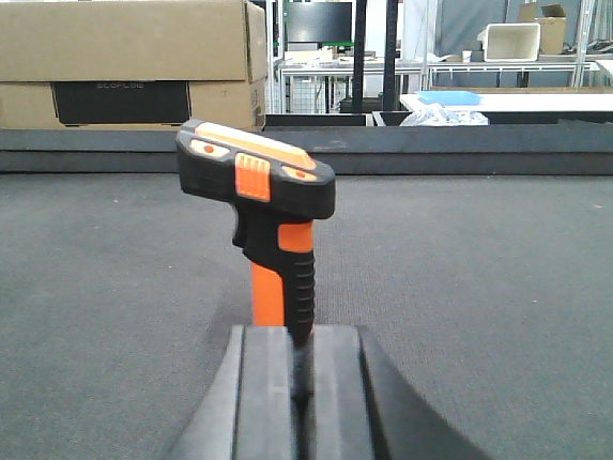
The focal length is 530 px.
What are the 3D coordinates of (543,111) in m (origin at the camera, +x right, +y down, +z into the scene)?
(0.786, -0.392, 1.771)

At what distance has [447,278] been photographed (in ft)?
1.777

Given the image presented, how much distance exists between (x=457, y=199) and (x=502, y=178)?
0.149 metres

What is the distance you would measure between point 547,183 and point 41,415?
78.2 cm

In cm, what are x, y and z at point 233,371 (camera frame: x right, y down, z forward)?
(-1.3, 2.6, 9.7)

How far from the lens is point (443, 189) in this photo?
33.11 inches

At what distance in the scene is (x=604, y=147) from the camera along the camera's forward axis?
2.901 ft

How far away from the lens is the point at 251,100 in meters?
0.955

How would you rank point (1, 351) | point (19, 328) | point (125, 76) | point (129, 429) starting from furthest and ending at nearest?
point (125, 76) > point (19, 328) > point (1, 351) > point (129, 429)

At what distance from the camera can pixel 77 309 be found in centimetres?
49.1

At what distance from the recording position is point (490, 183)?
86.7cm

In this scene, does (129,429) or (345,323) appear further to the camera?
(345,323)

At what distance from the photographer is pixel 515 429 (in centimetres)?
33.9

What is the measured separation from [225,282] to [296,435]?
46.6 centimetres

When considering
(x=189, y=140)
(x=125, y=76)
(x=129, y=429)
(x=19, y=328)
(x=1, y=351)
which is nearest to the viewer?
(x=189, y=140)

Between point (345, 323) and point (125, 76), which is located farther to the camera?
point (125, 76)

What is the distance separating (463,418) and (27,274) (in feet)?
1.506

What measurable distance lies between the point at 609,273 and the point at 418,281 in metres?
0.192

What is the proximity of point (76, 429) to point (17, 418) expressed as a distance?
0.044 meters

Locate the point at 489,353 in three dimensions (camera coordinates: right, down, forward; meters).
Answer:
(0.142, 0.096, 0.417)

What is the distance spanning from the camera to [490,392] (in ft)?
1.227

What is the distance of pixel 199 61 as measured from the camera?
91.2cm

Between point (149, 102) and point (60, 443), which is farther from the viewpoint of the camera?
point (149, 102)
